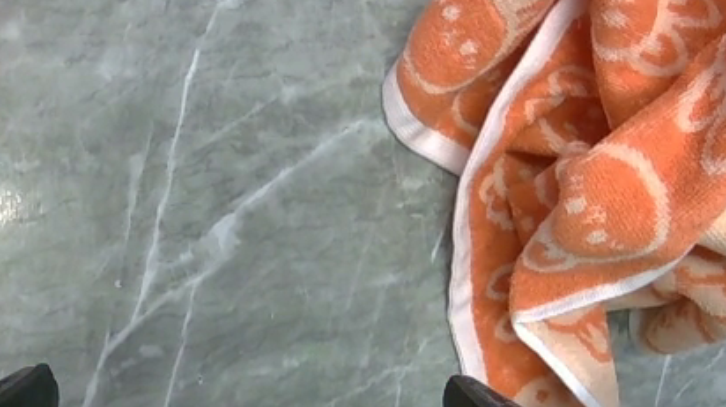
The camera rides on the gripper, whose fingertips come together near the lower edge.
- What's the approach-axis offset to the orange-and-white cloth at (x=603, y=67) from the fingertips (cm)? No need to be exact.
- 15 cm along the approach axis.
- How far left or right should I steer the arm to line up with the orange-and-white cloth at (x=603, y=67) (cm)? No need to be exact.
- Probably 13 cm right.
